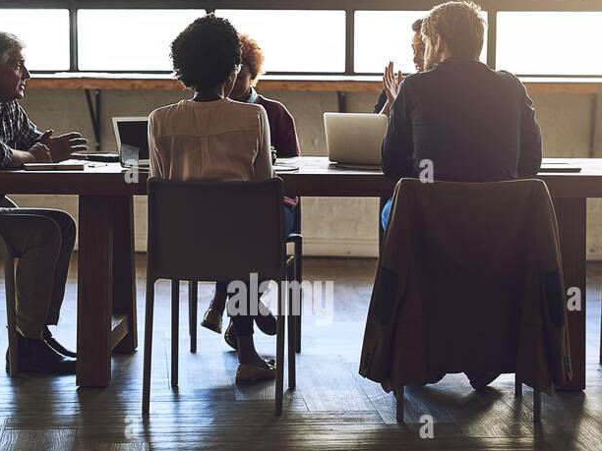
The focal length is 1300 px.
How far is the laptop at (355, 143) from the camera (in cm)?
461.7
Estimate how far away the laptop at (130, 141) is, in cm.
466.4
